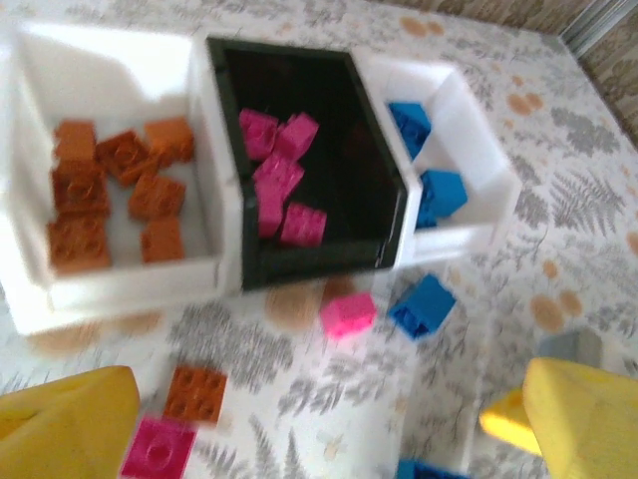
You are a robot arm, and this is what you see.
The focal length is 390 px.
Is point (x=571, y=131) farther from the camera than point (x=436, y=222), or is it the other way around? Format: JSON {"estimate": "point (x=571, y=131)"}
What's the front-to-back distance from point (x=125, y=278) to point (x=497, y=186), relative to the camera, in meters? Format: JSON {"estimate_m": 0.121}
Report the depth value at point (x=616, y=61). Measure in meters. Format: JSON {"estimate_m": 0.660}
